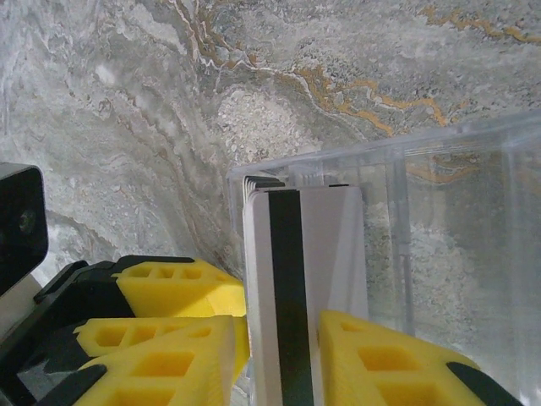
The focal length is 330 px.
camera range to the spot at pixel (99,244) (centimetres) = 29
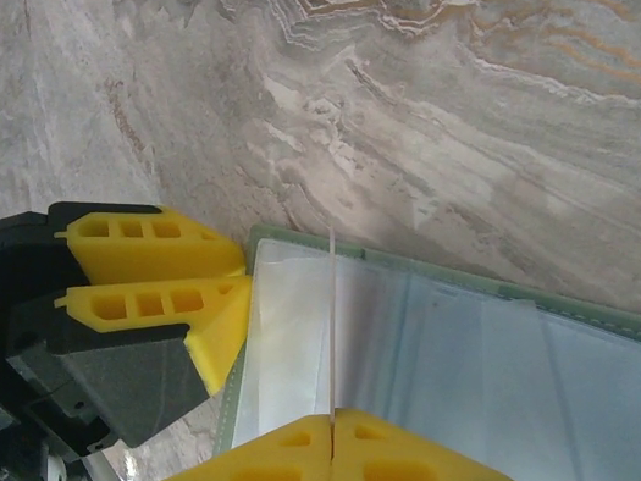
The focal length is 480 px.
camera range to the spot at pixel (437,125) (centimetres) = 13
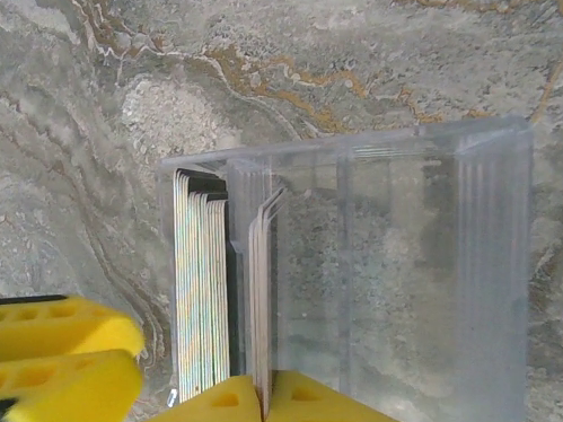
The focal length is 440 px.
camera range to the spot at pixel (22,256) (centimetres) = 26
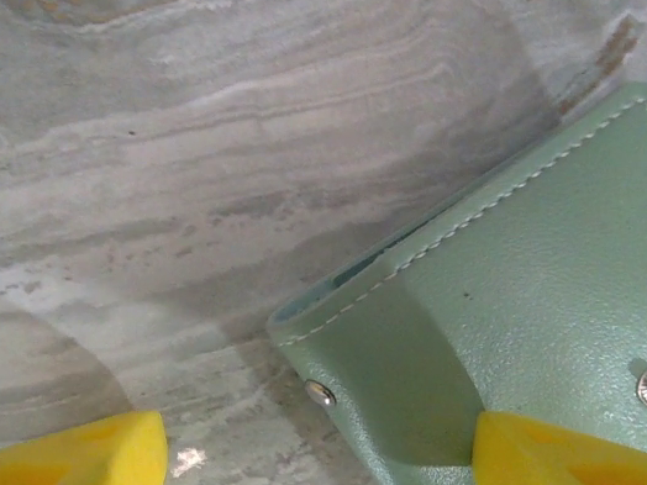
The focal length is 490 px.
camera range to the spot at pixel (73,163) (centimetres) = 8
